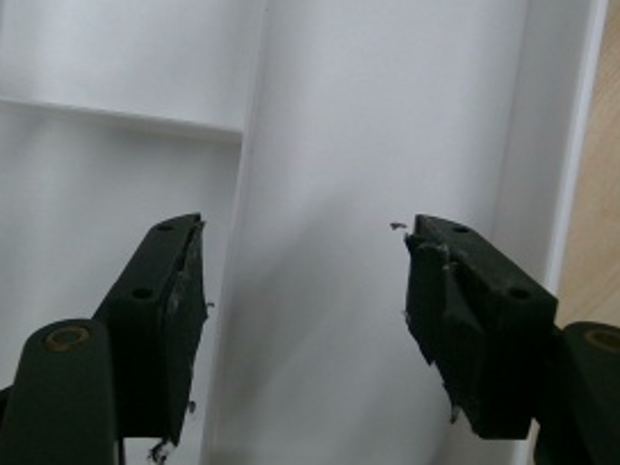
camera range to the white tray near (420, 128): 15 centimeters
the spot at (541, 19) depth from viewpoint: 14 centimeters
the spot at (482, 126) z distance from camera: 15 centimeters
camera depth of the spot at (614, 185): 16 centimeters
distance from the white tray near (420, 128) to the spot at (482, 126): 2 centimeters
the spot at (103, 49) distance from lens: 14 centimeters
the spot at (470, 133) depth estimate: 15 centimeters
